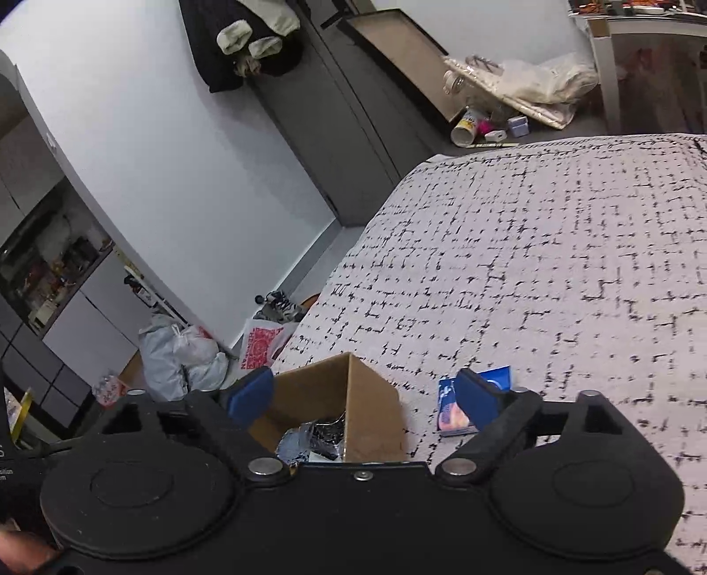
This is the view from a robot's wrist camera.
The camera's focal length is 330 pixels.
Can you see the bedspread?
Yes.
which one closer to camera, the surface at [517, 224] or the surface at [519, 335]? Use a full sentence.
Between the surface at [517, 224] and the surface at [519, 335], the one that comes first in depth is the surface at [519, 335].
Camera-wise, the surface at [631, 338] or the surface at [468, 228], which is closer? Use a full sentence.
Checking the surface at [631, 338] against the surface at [468, 228], the one with less depth is the surface at [631, 338].
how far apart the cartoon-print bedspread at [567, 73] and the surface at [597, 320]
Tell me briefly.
I can't find the cartoon-print bedspread in this picture.
